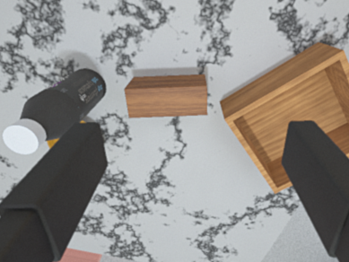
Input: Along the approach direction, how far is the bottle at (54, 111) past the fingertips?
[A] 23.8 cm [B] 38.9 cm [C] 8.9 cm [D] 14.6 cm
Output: D
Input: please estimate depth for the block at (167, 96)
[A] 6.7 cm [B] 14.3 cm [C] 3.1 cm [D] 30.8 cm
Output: D
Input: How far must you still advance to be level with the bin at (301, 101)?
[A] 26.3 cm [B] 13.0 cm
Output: A
